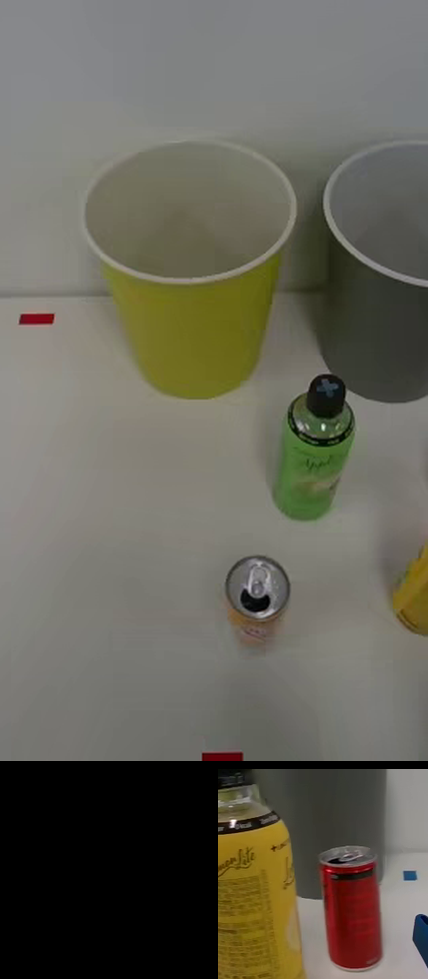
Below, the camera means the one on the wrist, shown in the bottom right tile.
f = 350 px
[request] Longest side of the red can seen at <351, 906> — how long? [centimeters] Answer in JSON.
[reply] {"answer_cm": 11.3}
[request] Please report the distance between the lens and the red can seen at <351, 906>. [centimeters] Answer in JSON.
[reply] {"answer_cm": 30.2}
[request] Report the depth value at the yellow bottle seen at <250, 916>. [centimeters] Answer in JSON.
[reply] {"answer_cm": 19.8}
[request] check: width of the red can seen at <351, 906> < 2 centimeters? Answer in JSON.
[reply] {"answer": false}
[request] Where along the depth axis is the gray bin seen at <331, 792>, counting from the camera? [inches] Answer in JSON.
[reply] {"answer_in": 16.9}
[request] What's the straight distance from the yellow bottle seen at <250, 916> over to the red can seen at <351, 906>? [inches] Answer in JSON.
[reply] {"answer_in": 5.1}
